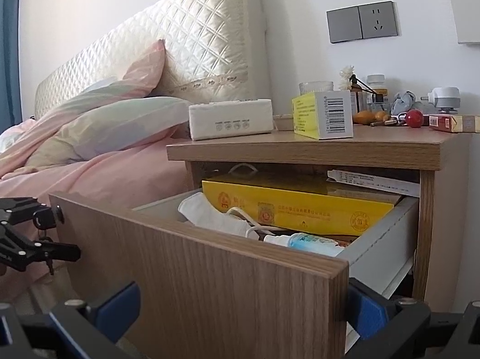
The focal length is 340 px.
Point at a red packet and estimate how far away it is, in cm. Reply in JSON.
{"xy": [454, 123], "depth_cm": 34.4}
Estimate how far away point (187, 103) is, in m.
0.706
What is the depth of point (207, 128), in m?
0.536
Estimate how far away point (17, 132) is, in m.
1.283
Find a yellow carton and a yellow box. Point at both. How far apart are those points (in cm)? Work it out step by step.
Yellow carton: at (322, 114), depth ≈ 33.8 cm
Yellow box: at (299, 207), depth ≈ 39.8 cm
Offset in the image plane ≈ 9.9 cm
Depth offset = 39.8 − 33.8 = 6.0 cm
Straight-line distance = √(offset in the image plane² + depth offset²) = √(9.9² + 6.0²) = 11.6 cm
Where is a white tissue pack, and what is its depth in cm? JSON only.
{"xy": [232, 118], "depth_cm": 53.9}
